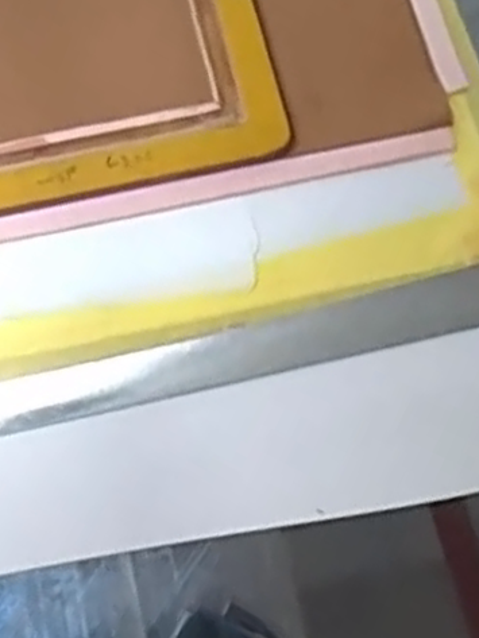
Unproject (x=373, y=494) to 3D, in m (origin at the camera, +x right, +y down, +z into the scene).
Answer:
(0.046, 0.061, 0.332)

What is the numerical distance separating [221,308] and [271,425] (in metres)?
0.048

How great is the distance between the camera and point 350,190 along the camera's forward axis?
37.0 cm

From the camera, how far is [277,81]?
38.0 cm

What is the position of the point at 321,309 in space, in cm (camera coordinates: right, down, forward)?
(3.0, -0.4, 35.3)

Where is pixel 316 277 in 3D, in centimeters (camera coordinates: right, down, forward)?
(2.9, -1.6, 35.7)

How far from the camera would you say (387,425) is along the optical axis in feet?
1.112

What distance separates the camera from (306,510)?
12.98 inches

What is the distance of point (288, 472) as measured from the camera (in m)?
0.333

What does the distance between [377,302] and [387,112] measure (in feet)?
0.265

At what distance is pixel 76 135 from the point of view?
36.8 cm

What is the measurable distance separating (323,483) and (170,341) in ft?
0.246

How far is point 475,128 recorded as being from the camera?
380mm

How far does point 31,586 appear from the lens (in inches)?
12.53

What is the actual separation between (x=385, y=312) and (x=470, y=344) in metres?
0.033

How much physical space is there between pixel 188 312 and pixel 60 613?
0.381ft

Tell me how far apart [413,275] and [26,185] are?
0.152m

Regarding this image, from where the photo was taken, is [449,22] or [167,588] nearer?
[167,588]

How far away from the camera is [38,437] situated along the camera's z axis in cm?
34.0
